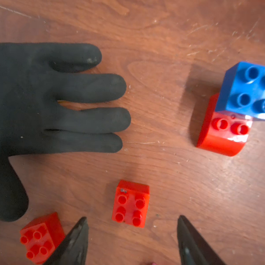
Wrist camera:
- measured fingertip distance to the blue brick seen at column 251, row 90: 11 cm
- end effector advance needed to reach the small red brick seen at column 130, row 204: 4 cm
